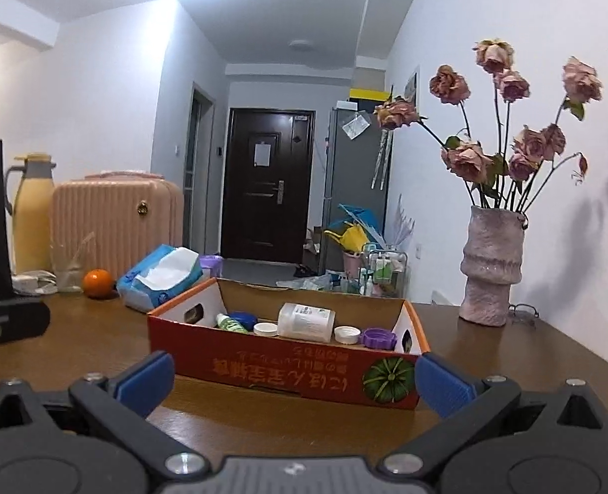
What depth does the camera see the red cardboard box located at (275, 364) at in mm? Tell me briefly.

384 mm, roughly.

What depth does the camera see the purple-lidded jar located at (378, 338) at in mm? Tell me briefly.

538 mm, roughly.

What depth does the camera see the point at (329, 299) at in mm? Tell me briefly.

592 mm, roughly.

What depth does the camera see the point at (529, 384) at in mm? Tell me briefly.

425 mm, roughly.

What depth does the camera see the point at (392, 27) at in mm? Tell me briefly.

2812 mm, roughly.

